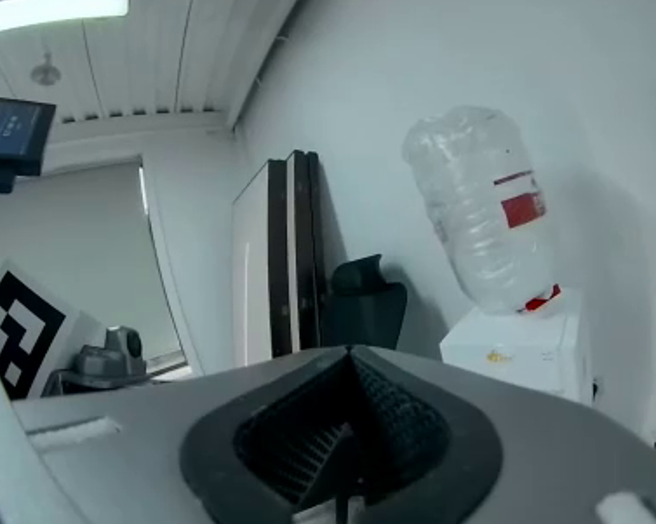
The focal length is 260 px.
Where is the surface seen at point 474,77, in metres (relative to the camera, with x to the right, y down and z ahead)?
(0.493, -0.619, 0.678)

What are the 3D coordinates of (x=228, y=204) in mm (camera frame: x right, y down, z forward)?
(-947, -524, 2402)

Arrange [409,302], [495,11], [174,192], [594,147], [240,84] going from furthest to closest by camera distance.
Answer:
[174,192] → [240,84] → [409,302] → [495,11] → [594,147]

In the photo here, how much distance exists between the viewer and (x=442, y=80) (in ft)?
2.54

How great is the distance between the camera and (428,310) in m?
1.15

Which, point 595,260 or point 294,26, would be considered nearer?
point 595,260

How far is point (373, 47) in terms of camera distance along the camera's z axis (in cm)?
96.3

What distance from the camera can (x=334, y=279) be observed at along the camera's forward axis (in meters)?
1.35

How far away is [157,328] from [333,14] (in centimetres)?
268.9

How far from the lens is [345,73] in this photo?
115.5cm

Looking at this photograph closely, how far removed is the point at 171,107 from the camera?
2.05 m

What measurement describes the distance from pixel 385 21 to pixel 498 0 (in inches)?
20.85

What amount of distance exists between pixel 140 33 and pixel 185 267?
5.957 ft

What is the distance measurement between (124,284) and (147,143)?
4.216ft

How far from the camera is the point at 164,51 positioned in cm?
139.5

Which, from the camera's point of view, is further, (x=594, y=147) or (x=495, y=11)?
(x=495, y=11)

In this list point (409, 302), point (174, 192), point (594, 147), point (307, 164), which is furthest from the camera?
point (174, 192)

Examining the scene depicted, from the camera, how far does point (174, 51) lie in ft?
4.70

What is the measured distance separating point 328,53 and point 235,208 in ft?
4.37

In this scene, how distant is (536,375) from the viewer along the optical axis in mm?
395

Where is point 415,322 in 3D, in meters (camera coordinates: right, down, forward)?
(0.419, 0.306, 1.248)

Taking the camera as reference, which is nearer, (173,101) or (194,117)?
(173,101)

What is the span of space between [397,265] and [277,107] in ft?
4.87
